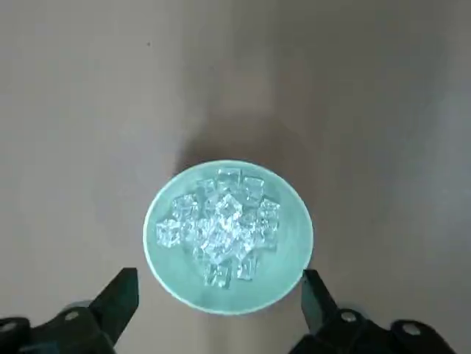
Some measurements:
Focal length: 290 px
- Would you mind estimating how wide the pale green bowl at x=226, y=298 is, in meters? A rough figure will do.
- That'd be about 0.14 m.
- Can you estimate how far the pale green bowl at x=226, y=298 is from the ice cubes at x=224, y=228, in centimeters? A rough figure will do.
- 7 cm
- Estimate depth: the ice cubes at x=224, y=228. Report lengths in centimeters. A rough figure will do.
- 26 cm, roughly.
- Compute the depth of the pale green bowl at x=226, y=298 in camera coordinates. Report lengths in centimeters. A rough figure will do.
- The depth is 26 cm.
